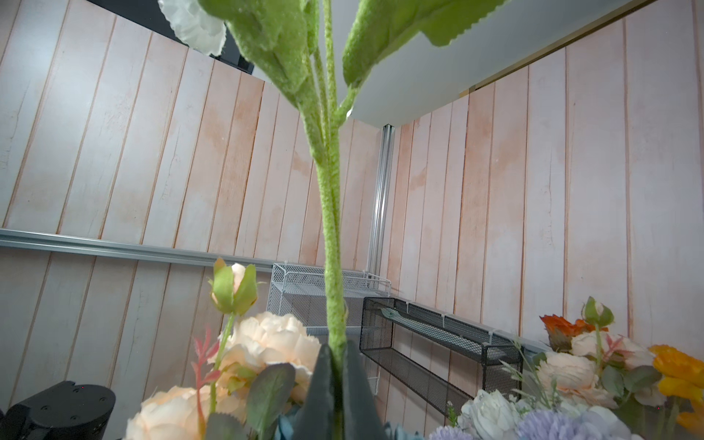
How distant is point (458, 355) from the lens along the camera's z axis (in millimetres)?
570

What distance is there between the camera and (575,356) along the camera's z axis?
0.30m

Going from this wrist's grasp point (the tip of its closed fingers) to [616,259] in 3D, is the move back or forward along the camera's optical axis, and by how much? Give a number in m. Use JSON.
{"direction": "forward", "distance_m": 0.293}

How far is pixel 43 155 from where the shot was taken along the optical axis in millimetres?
506

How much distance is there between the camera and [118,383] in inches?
21.15

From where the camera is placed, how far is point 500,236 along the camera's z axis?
1.774 feet

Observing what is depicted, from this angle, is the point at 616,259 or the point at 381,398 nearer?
the point at 616,259

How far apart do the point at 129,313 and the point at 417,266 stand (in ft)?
2.39

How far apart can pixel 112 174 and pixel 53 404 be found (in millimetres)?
493

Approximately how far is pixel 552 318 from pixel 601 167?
26.8 centimetres

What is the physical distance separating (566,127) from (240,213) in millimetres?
756

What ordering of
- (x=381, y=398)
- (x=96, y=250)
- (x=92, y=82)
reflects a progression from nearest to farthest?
1. (x=96, y=250)
2. (x=92, y=82)
3. (x=381, y=398)

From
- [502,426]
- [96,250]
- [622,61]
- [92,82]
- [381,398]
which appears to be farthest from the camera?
[381,398]

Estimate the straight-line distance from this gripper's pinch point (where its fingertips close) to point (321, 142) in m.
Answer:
0.07

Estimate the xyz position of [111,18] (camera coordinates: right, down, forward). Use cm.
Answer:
(-52.5, -43.6, 57.6)

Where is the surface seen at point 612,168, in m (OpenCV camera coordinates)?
(0.466, -0.074, 0.410)

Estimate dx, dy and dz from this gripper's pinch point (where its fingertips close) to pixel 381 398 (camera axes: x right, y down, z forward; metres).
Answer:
(0.142, 0.466, 0.645)

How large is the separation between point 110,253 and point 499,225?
846mm

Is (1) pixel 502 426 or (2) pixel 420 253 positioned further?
(2) pixel 420 253

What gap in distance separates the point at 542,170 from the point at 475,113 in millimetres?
233

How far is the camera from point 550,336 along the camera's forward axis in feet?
1.18

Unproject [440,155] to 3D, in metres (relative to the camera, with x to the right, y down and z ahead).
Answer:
(0.313, -0.166, 0.722)

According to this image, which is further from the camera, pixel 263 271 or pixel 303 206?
pixel 303 206

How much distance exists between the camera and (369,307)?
65.9 centimetres

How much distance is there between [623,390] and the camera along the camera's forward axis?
0.891 feet

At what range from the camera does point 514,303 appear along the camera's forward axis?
0.49 m

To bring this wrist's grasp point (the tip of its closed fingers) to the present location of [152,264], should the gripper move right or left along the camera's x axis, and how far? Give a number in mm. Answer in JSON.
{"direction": "left", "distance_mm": 428}
